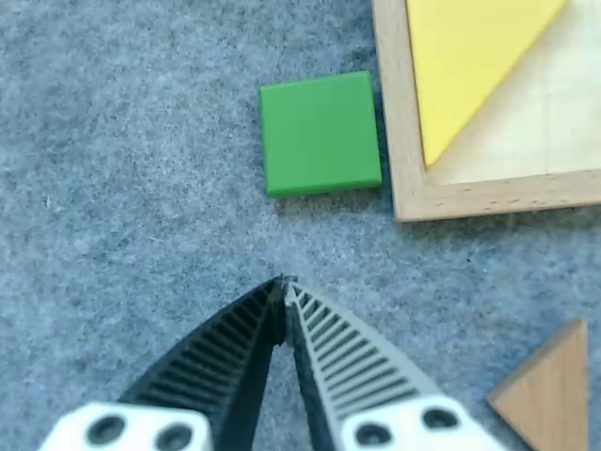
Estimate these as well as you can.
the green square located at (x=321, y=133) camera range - 5in
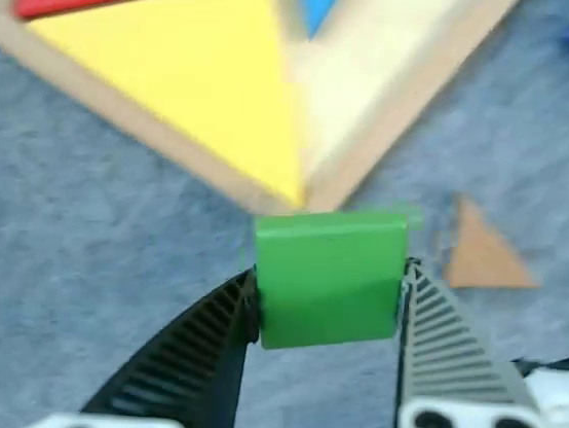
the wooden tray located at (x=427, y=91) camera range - 5in
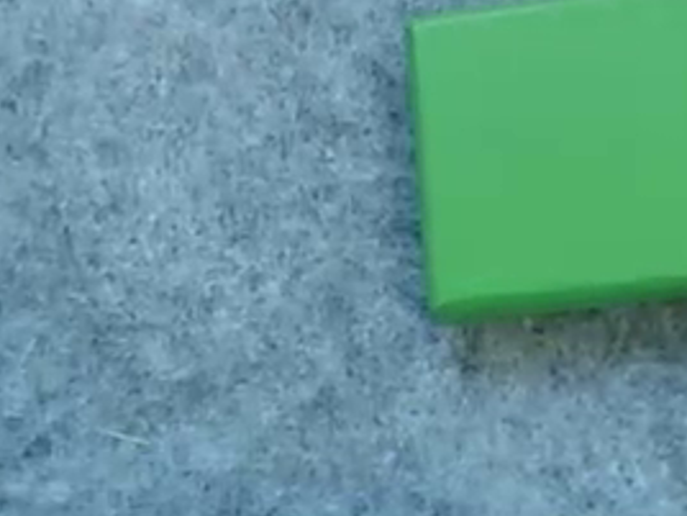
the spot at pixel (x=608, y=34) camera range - 5in
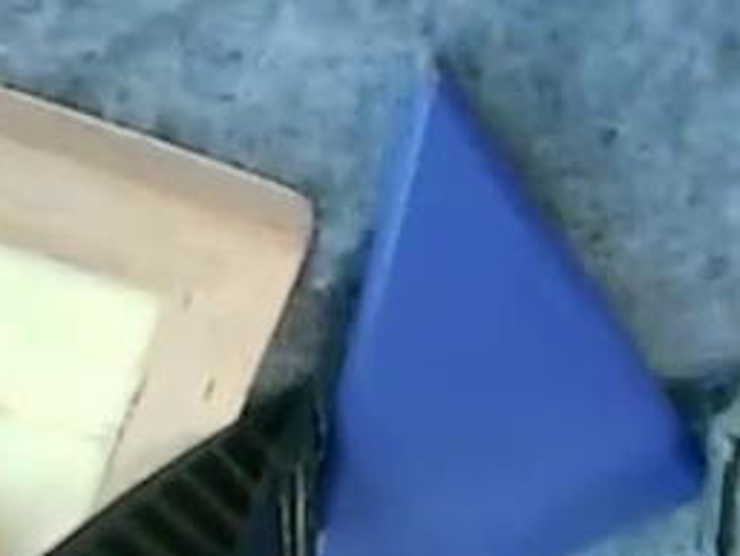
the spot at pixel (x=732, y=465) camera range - 4in
